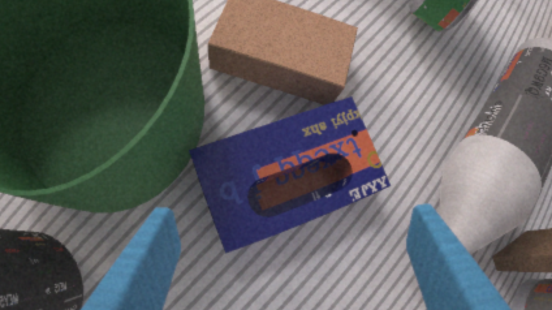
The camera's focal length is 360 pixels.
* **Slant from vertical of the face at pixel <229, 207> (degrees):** 90
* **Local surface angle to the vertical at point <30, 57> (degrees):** 1
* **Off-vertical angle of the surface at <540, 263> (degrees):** 0
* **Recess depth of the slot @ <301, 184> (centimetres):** 2.5
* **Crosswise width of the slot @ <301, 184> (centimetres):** 2.2
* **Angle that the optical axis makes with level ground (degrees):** 75
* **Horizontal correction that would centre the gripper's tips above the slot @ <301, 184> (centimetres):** 3.4
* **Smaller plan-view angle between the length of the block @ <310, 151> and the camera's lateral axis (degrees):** 21
